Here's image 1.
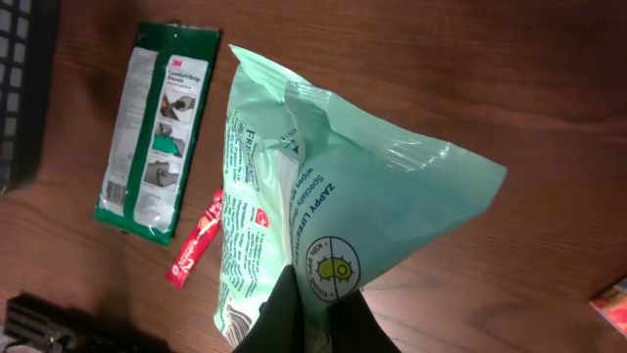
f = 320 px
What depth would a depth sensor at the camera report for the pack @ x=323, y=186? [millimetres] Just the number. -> 87
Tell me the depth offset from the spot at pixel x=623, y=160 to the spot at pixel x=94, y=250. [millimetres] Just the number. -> 183
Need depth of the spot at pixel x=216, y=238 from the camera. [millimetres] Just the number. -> 429
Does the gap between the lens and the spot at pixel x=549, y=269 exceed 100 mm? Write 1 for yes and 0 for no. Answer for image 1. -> 1
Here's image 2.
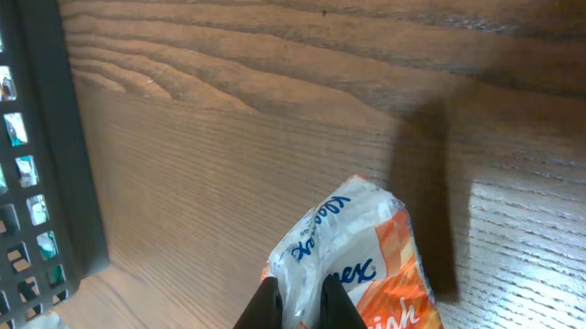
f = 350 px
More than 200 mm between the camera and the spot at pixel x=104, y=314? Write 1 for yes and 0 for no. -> 1
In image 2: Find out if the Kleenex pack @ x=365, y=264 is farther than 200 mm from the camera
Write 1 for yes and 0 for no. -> 0
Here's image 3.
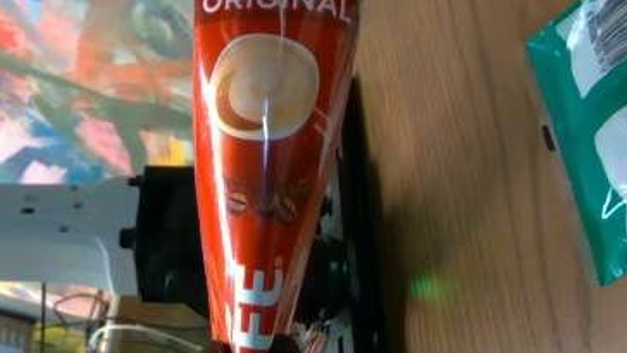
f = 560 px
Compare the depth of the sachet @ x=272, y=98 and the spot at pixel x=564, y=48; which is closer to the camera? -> sachet @ x=272, y=98
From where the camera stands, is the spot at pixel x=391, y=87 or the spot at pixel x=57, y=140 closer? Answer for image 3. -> spot at pixel x=391, y=87
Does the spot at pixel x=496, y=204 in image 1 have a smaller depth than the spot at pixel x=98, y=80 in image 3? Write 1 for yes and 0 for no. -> 1
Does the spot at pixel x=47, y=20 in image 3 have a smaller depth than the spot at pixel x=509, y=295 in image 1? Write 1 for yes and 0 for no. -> 0
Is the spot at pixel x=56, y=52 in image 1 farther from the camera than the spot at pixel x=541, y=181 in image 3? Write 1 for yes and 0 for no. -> 1
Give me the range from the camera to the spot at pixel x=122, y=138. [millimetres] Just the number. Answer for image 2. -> 279
